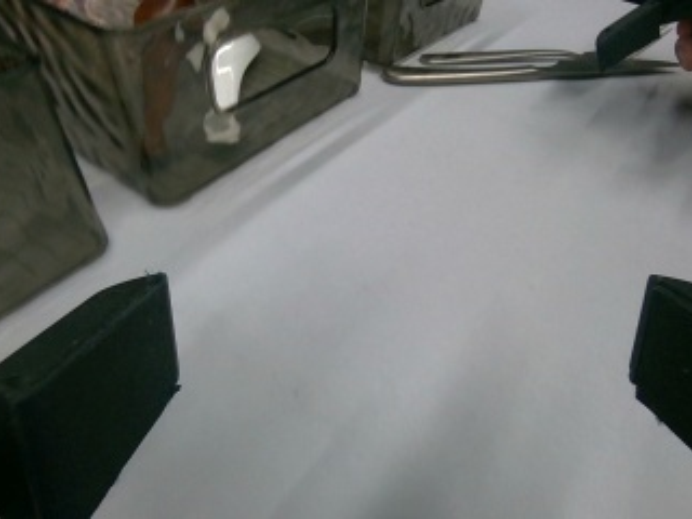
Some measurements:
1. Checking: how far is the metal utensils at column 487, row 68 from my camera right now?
12.4 in
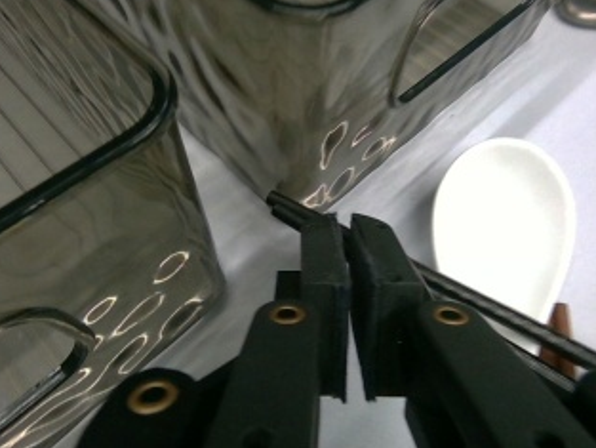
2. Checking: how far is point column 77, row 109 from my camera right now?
5.5 in
